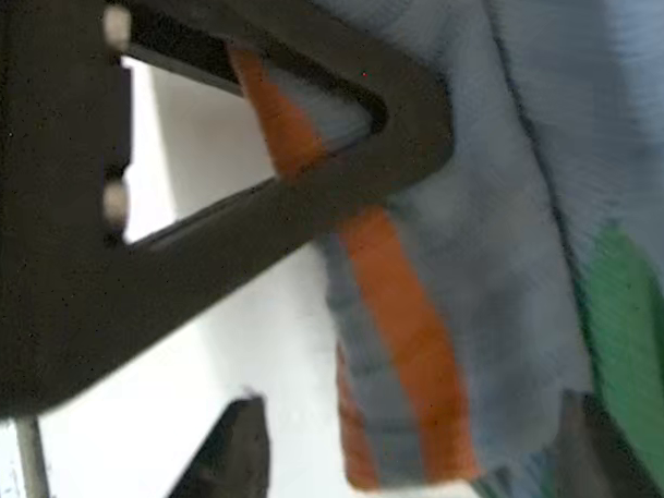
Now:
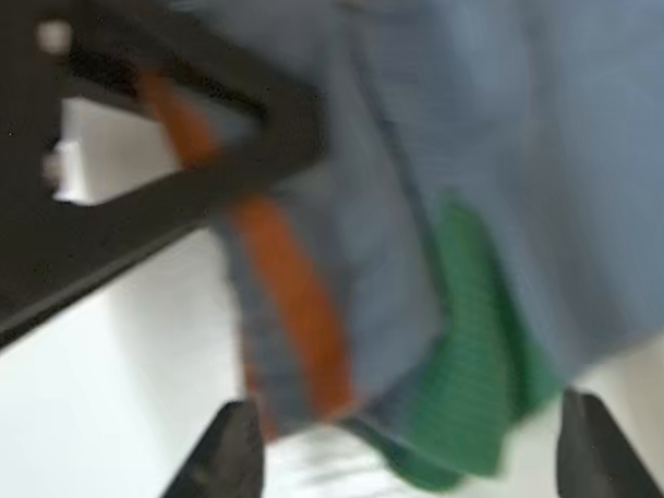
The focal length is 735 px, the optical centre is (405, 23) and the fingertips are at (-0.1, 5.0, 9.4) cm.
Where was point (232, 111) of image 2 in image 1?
[343, 103]
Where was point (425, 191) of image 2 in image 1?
[578, 218]
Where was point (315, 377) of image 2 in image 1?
[427, 432]
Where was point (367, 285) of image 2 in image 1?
[496, 328]
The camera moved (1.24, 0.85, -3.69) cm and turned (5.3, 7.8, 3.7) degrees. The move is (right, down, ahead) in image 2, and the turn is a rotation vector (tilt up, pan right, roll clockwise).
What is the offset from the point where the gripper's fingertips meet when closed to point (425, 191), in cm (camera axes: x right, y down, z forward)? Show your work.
Match in image 1: (578, 218)
Lens distortion: small
Without the rotation = (578, 218) rotated by (-5.3, -7.8, -3.7) degrees = (493, 279)
Disparity in y = 279 - 191 = 88 px
Pixels from centre = 279 - 23 = 256 px
Depth = (focal length * move down - pixels from centre * move ahead) / disparity = (735 * 0.85 - 256 * (-3.69)) / 88 = (624.75 - (-944.64)) / 88 = 1569.39 / 88 = 17.8 cm
Right of the camera ≈ 0.5 cm
Down from the camera ≈ 3.8 cm
From the fingertips = (right, down, depth) - fingertips = (0.5, 3.8, 17.8) - (-0.1, 5.0, 9.4) = (0.6, -1.2, 8.4) cm
Between the fingers? no
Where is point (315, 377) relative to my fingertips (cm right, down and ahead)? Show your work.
Match in image 1: (427, 432)
Lens distortion: small
Without the rotation = (427, 432) rotated by (-5.3, -7.8, -3.7) degrees = (355, 528)
Disparity in y = 528 - 377 = 151 px
Pixels from centre = 528 - 23 = 505 px
Depth = (focal length * move down - pixels from centre * move ahead) / disparity = (735 * 0.85 - 505 * (-3.69)) / 151 = (624.75 - (-1863.45)) / 151 = 2488.2 / 151 = 16.5 cm
Right of the camera ≈ -2.0 cm
Down from the camera ≈ 7.4 cm
From the fingertips = (right, down, depth) - fingertips = (-2.0, 7.4, 16.5) - (-0.1, 5.0, 9.4) = (-1.9, 2.4, 7.1) cm
Between the fingers? no
